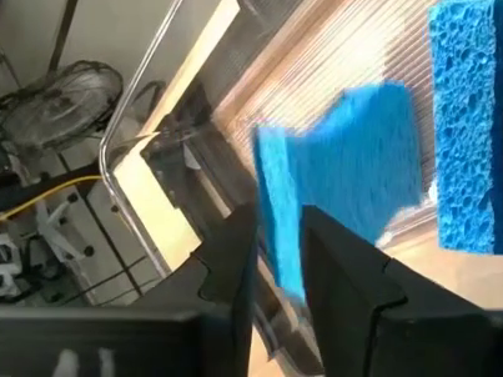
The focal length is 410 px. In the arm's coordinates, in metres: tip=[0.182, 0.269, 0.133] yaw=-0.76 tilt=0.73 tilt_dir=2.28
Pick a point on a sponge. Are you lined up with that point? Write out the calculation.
Sponge: at (337, 182)
Where the gripper would land if lowered vertically: (441, 139)
Error right in the picture ≈ -0.011 m
Error up in the picture ≈ -0.004 m
Picture right, in the arm's axes = (cos(yaw), sin(yaw)) = (cos(-0.76), sin(-0.76)) = (0.725, -0.689)
Picture up, in the arm's axes = (-sin(yaw), cos(yaw)) = (0.689, 0.725)
Move = error right × picture right + error up × picture up = -0.011 × (0.725, -0.689) + (-0.004) × (0.689, 0.725) = (-0.011, 0.005) m
Target = tip + move = (0.182, 0.269) + (-0.011, 0.005) = (0.171, 0.274) m
Length of the move = √((-0.011)² + 0.005²) = 0.012 m
Lined up (within 0.02 m)? 0.012 < 0.02, so yes
